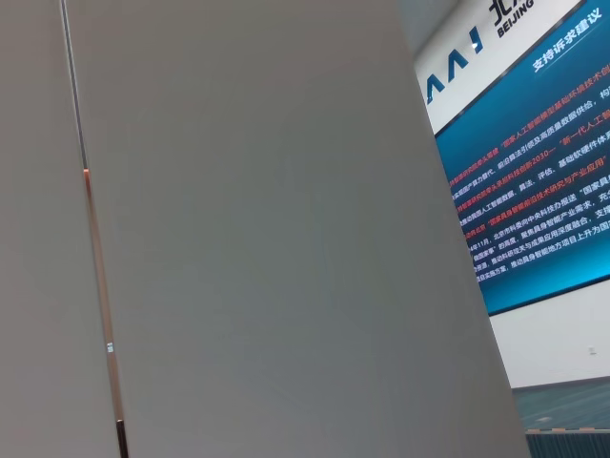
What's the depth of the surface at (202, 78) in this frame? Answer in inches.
roughly 23.4 inches
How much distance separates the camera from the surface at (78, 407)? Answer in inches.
roughly 17.6 inches
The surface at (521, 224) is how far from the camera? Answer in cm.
roughly 537.2 centimeters
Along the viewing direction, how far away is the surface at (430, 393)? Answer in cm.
roughly 59.0 centimeters
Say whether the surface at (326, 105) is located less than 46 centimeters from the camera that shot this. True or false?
false
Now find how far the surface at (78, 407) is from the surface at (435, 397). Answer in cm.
roughly 33.8 centimeters
